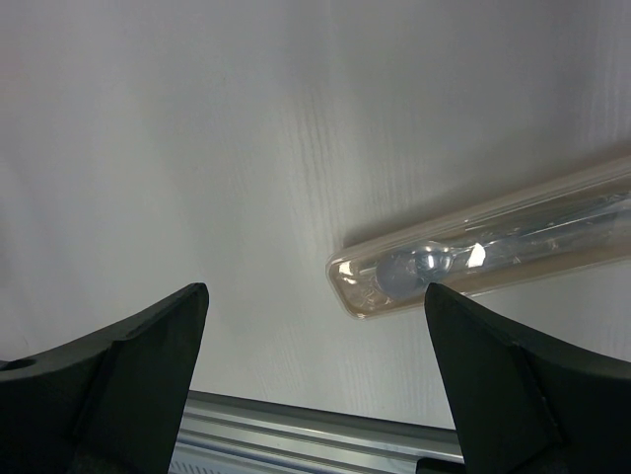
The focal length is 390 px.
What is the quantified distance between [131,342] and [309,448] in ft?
1.127

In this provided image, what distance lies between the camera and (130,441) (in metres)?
0.089

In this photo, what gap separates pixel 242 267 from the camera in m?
0.311

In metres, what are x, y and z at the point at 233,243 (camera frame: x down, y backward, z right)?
(0.002, -0.303, -0.068)

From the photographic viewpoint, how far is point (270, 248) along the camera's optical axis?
293mm

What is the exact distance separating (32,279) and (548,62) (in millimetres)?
510

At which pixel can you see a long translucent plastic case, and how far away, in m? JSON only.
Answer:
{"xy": [494, 247], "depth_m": 0.224}

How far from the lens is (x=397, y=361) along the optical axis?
0.297m

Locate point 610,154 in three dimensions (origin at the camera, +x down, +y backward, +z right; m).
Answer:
(-0.044, -0.194, 0.148)

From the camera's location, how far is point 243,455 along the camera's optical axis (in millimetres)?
425

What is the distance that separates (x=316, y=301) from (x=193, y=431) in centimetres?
26.0

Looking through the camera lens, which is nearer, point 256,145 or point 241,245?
point 256,145

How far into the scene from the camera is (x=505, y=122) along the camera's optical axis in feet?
0.672

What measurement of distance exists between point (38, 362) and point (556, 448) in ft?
0.325

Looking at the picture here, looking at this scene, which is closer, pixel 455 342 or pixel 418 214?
pixel 455 342

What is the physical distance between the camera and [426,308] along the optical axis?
0.490 feet

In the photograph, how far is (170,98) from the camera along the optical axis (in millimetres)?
268

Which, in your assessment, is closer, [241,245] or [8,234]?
[241,245]
